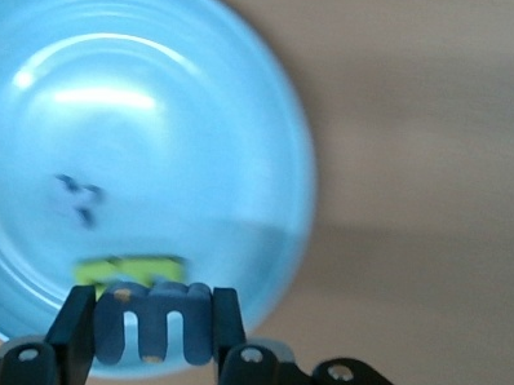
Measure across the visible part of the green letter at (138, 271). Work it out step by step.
True size ≈ 5.9 cm
Endpoints: (75, 280), (185, 265)
Apparent size = √((185 − 75)² + (280 − 265)²) = 111 px
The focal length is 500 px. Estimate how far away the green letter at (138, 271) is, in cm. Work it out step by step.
Depth = focal length × true size ÷ apparent size = 500 × 5.9 ÷ 111 = 26.6 cm
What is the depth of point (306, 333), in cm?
25.5
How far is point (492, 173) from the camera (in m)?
0.230
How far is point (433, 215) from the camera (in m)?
0.237
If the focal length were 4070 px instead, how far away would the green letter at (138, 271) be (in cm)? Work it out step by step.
Depth = focal length × true size ÷ apparent size = 4070 × 5.9 ÷ 111 = 216.3 cm
